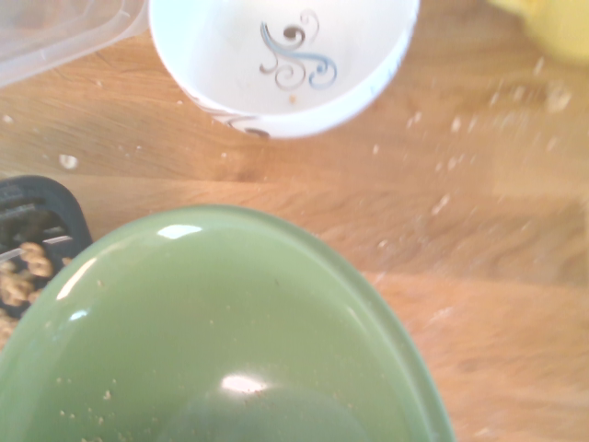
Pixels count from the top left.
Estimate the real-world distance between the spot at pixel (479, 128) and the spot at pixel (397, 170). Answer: The distance is about 5.3 cm.
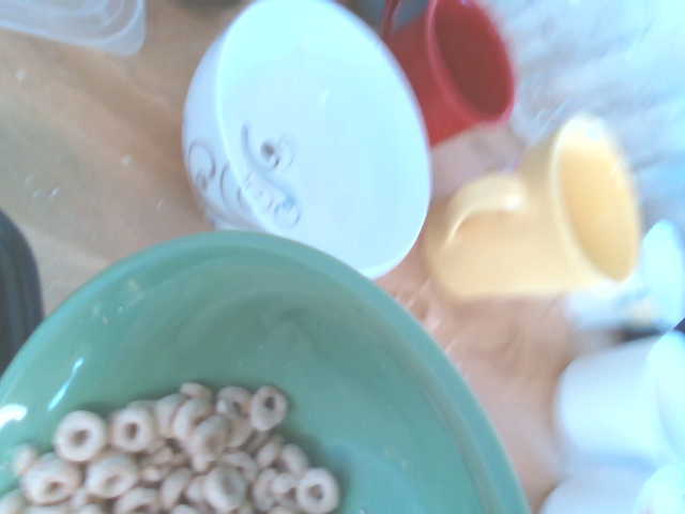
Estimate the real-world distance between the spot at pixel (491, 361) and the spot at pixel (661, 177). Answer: The distance is about 35.6 cm.
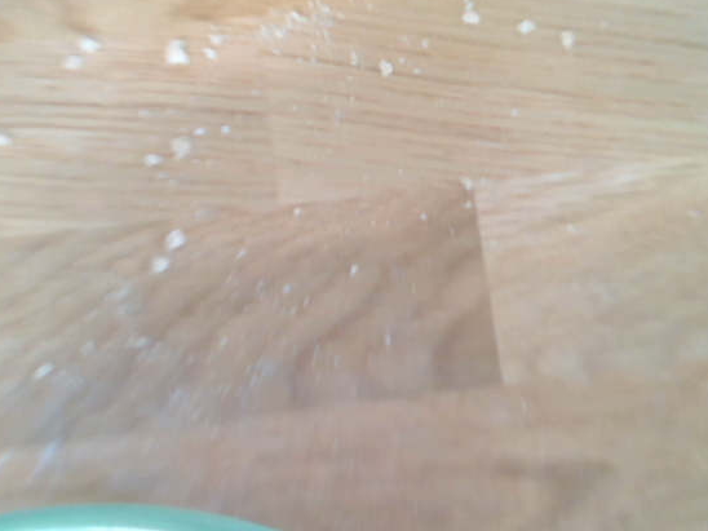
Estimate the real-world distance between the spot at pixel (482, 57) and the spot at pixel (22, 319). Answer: The distance is about 12.8 cm.
